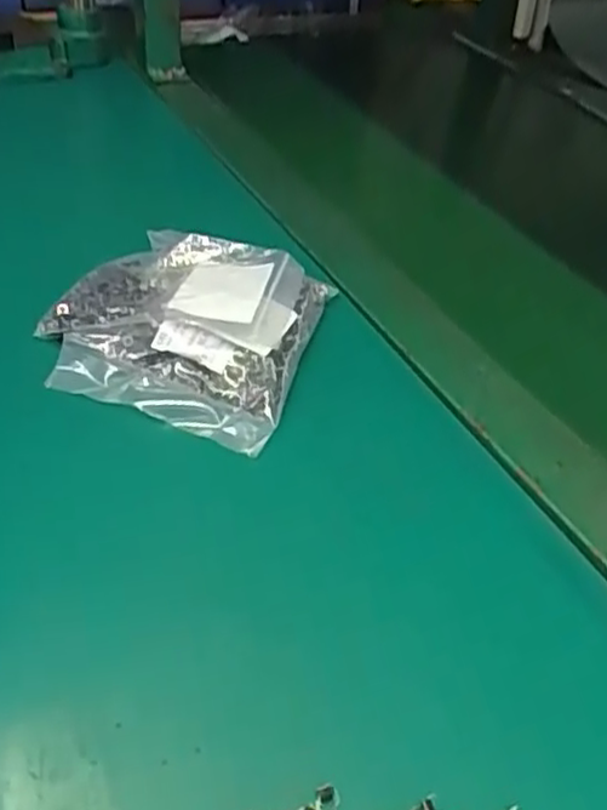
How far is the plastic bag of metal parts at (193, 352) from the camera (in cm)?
48.5
